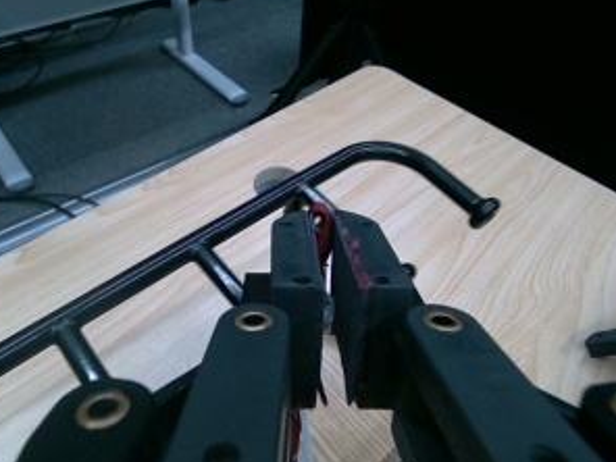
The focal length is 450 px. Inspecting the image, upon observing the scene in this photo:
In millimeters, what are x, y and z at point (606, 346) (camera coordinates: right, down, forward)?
(211, 82, 335)

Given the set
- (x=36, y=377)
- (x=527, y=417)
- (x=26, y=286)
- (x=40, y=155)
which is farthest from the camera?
(x=40, y=155)

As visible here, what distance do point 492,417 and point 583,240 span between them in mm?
438

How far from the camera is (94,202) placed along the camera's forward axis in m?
1.207

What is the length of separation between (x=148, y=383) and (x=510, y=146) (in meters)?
0.433

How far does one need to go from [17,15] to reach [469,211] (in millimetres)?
1555

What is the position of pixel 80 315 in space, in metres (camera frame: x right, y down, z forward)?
(-0.063, 0.023, 0.121)

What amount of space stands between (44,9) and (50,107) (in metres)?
0.303

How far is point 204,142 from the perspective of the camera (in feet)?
4.658

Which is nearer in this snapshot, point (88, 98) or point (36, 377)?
point (36, 377)

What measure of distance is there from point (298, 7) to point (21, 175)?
4.905 ft

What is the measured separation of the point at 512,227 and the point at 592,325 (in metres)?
0.103

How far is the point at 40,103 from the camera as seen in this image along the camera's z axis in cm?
145.3

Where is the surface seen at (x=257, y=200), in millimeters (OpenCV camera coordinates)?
(-18, -10, 154)

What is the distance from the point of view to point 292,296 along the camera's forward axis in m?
0.079

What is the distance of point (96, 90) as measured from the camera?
153.0 cm

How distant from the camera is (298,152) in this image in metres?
0.461

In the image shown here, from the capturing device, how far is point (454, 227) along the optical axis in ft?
1.373

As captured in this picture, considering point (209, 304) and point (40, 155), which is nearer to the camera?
point (209, 304)

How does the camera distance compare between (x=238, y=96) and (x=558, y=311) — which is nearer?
(x=558, y=311)

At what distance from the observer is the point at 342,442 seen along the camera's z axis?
28.1 cm

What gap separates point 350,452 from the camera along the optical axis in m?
0.278

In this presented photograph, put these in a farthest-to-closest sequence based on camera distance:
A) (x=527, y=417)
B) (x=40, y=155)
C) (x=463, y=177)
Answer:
(x=40, y=155)
(x=463, y=177)
(x=527, y=417)
